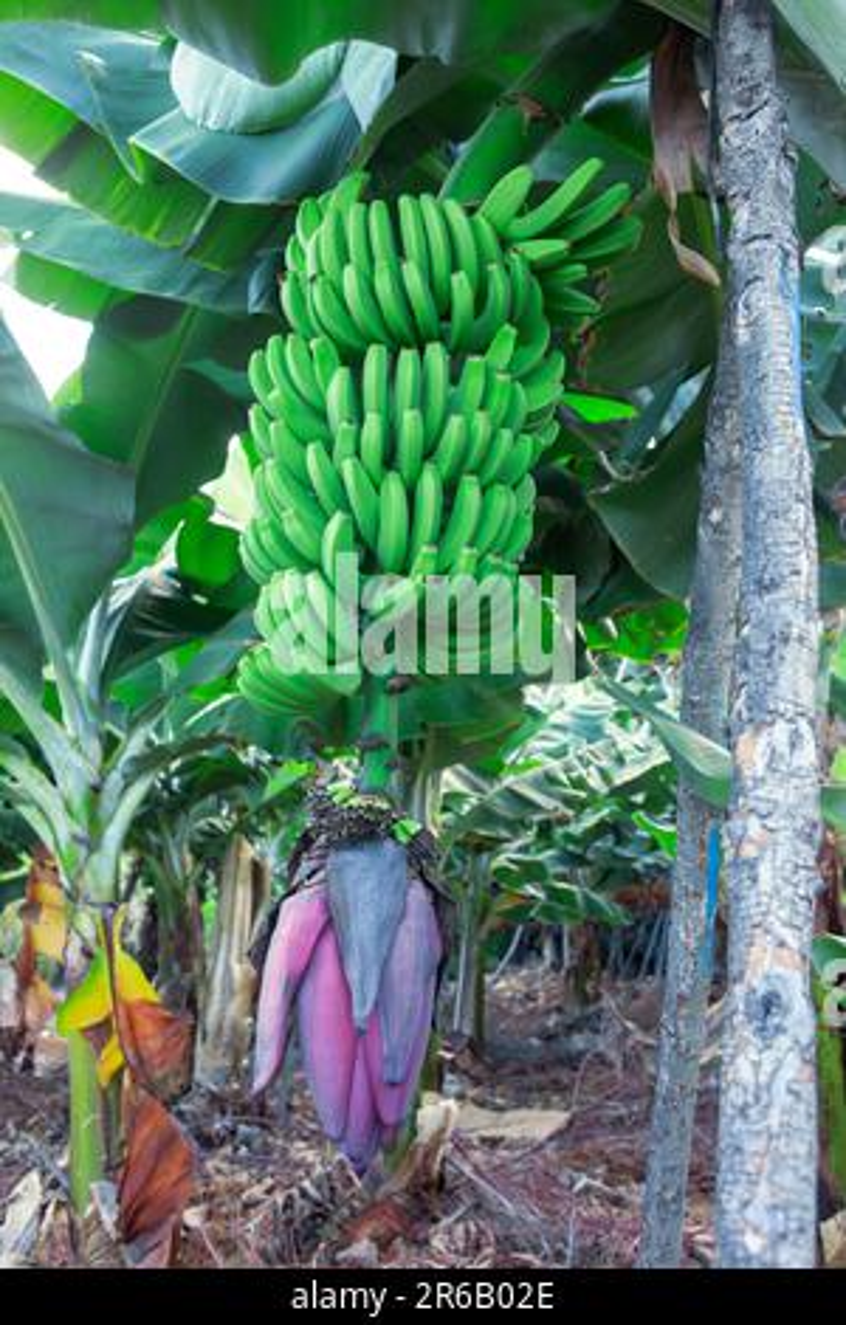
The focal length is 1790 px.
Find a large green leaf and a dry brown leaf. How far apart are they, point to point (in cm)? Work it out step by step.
Large green leaf: at (280, 148), depth ≈ 276.1 cm
Dry brown leaf: at (153, 1182), depth ≈ 301.3 cm
Gap across the image ≈ 168.2 cm
Depth gap = 301.3 - 276.1 = 25.2 cm
Distance = √(gap across the image² + depth gap²) = √(168.2² + 25.2²) = 170.1 cm
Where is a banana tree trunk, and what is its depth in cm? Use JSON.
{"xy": [692, 824], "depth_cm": 257.2}
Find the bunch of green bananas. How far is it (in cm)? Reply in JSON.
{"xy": [410, 398], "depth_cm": 228.4}
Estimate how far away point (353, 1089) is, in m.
2.068
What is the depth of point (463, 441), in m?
2.282
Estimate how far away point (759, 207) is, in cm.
213.8
